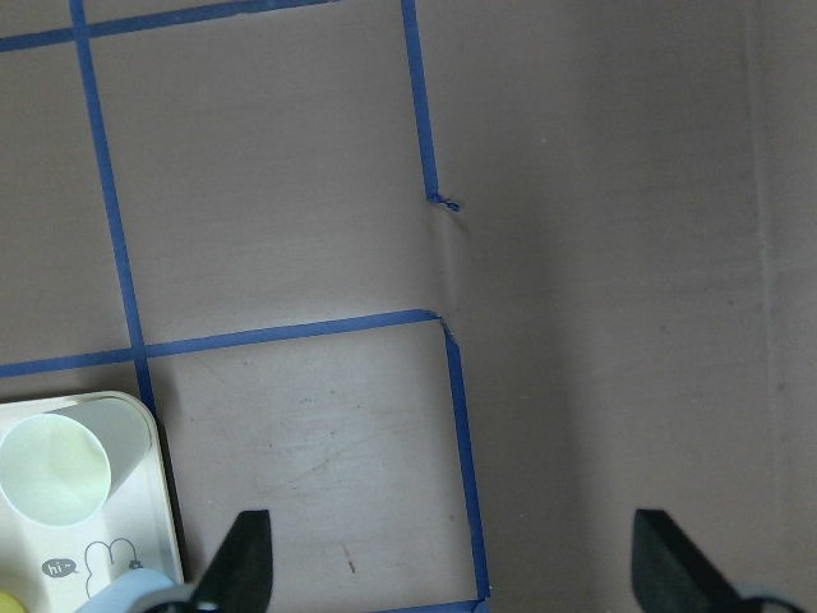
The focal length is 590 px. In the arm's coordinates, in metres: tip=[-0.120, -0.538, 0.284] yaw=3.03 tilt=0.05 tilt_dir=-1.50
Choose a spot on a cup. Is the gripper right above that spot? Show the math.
Cup: at (67, 459)
Where the gripper would land: (434, 359)
Gap right in the picture ~ -0.290 m
Gap up in the picture ~ -0.074 m
Picture right, in the arm's axes = (cos(yaw), sin(yaw)) = (cos(3.03), sin(3.03)) = (-0.994, 0.111)
Picture up, in the arm's axes = (-sin(yaw), cos(yaw)) = (-0.111, -0.994)
Move = gap right * picture right + gap up * picture up = -0.290 * (-0.994, 0.111) + (-0.074) * (-0.111, -0.994) = (0.296, 0.041) m
Target = tip + move = (-0.120, -0.538) + (0.296, 0.041) = (0.176, -0.497) m
Length of the move = sqrt(0.296**2 + 0.041**2) = 0.299 m
Lined up (within 0.02 m)? 0.299 >= 0.02, so no
